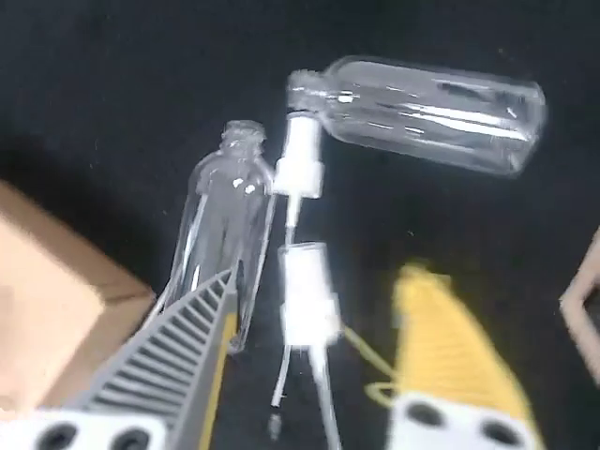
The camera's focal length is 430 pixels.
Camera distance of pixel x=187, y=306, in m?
0.110

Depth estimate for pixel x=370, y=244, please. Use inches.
9.1

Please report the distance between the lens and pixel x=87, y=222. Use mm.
261

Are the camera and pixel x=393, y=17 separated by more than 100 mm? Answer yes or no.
yes

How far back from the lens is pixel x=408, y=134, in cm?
21.3

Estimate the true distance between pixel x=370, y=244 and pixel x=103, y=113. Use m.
0.185

